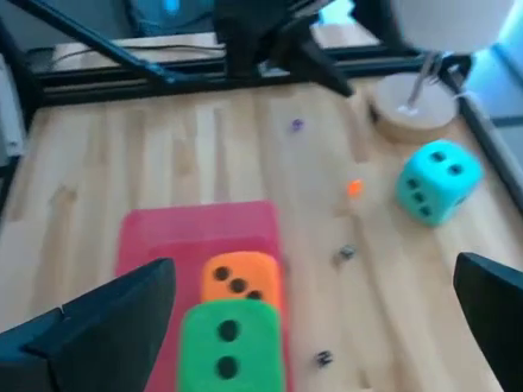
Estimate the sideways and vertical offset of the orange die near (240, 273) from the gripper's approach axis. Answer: Left: 2.4 inches, down: 5.8 inches.
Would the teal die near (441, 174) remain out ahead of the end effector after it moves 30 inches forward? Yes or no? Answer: No.
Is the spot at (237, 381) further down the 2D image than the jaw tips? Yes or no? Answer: Yes.
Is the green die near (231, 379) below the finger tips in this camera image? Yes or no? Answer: Yes.
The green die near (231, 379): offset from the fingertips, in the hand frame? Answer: Left: 2.0 inches, down: 6.0 inches, forward: 4.7 inches.
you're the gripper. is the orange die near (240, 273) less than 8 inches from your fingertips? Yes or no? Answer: No.
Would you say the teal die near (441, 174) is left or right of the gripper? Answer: Right.
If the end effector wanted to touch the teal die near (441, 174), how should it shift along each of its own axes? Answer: Right: 7.2 inches, down: 2.8 inches, forward: 15.0 inches.
